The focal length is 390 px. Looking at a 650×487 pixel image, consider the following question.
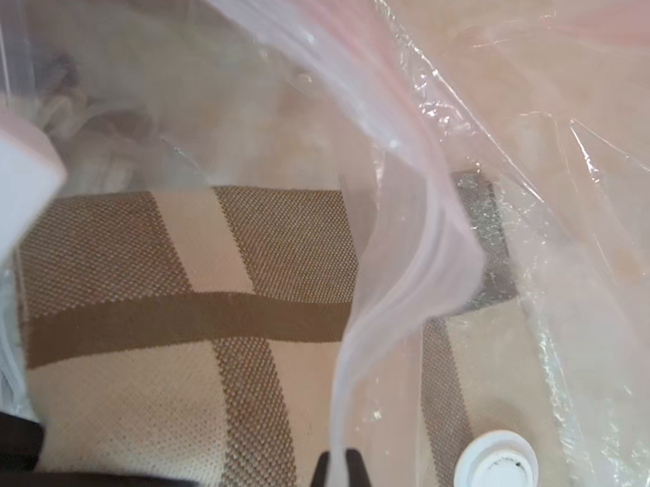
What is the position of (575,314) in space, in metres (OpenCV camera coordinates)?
(0.179, 0.048, 0.276)

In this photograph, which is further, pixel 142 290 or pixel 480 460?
pixel 480 460

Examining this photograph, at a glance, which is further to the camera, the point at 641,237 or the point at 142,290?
the point at 641,237

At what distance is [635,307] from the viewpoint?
27.3 cm

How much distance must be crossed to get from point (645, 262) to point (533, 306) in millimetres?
85

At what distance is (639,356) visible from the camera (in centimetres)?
26.6

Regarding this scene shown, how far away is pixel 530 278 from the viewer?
0.936 feet

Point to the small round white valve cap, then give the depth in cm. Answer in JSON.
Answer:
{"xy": [494, 483], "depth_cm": 25.0}

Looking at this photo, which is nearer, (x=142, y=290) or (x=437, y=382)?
(x=142, y=290)

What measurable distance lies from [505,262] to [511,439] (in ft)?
0.374

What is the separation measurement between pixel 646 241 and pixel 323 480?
12.30 inches

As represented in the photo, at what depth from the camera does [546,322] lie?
0.278m

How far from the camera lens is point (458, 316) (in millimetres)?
284

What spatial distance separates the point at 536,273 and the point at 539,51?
176 millimetres

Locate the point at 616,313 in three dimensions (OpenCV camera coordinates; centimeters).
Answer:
(20.6, 4.6, 27.4)

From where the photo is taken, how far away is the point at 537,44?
0.330 metres

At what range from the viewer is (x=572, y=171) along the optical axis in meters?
0.301

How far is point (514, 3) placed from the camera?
1.120 ft
